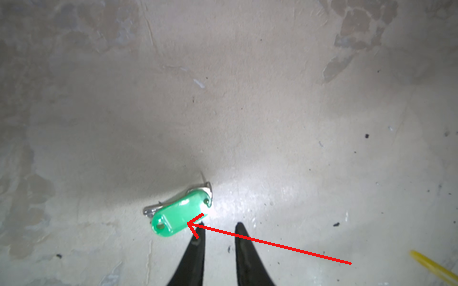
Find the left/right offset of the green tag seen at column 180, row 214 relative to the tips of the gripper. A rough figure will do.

left: 3 centimetres

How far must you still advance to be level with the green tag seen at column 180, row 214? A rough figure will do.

3 centimetres

